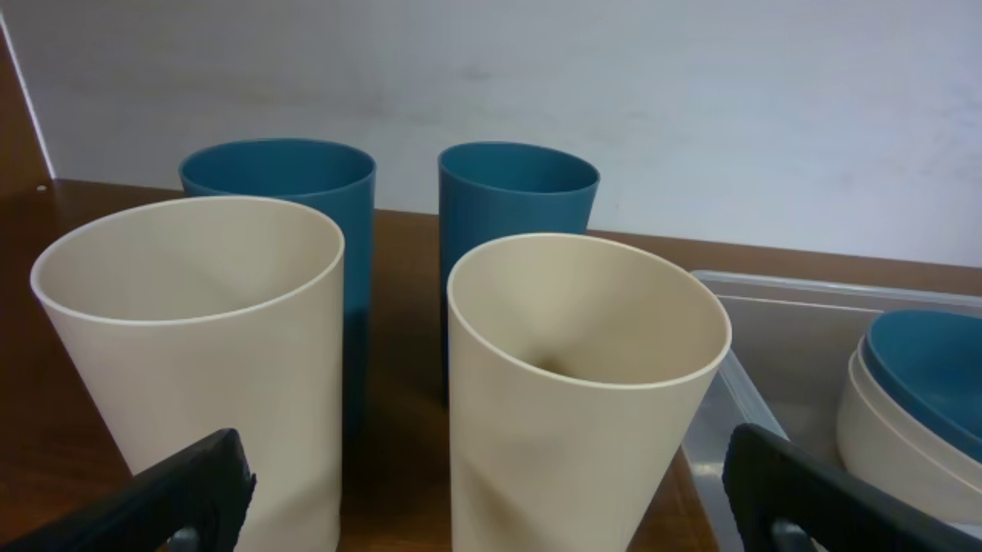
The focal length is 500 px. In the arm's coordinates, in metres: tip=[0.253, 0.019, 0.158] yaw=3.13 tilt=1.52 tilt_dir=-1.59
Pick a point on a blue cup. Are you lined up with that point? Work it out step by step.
Blue cup: at (315, 174)
Going straight down, the gripper lands: below the picture
Error right in the picture ≈ -0.100 m
Error up in the picture ≈ 0.212 m
Picture right, in the arm's axes = (cos(yaw), sin(yaw)) = (cos(3.13), sin(3.13)) = (-1.000, 0.012)
Picture up, in the arm's axes = (-sin(yaw), cos(yaw)) = (-0.012, -1.000)
Move = error right · picture right + error up · picture up = -0.100 · (-1.000, 0.012) + 0.212 · (-0.012, -1.000) = (0.097, -0.213) m
Goal = tip + move = (0.253, 0.019) + (0.097, -0.213) = (0.350, -0.194) m
Length of the move = √(0.097² + (-0.213)²) = 0.234 m
Lined up (within 0.02 m)? 0.234 ≥ 0.02, so no
